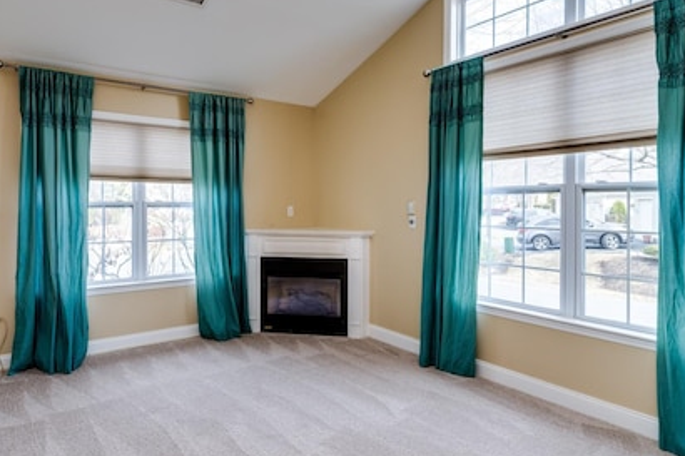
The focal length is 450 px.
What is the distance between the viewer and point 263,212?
15.5ft

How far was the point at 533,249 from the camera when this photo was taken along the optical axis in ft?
11.1

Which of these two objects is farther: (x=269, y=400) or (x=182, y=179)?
(x=182, y=179)

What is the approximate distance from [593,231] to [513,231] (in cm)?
54

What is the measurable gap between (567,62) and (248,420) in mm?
3054

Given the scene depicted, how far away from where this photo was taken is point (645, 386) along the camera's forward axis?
281 centimetres

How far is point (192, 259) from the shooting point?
4332mm

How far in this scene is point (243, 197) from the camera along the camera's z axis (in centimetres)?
444

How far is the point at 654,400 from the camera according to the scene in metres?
2.78

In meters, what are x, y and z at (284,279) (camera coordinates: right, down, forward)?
(-0.61, 0.52, 4.59)

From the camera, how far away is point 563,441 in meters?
2.69

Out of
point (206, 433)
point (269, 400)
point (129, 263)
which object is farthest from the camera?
point (129, 263)

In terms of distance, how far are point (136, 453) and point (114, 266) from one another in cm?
205

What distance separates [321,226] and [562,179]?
259cm

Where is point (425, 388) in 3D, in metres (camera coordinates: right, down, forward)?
(0.56, 1.13, 3.34)

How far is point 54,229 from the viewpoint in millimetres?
3275

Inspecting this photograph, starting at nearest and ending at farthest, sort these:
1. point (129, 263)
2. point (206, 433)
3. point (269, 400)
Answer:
1. point (206, 433)
2. point (269, 400)
3. point (129, 263)

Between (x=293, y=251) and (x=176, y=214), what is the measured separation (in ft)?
3.98

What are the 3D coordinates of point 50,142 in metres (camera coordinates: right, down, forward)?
(-2.31, -0.67, 3.27)

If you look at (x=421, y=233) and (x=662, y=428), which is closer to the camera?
(x=662, y=428)

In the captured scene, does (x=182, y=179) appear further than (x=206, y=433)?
Yes

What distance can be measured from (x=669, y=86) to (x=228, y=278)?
139 inches

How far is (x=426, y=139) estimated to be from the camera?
388 centimetres
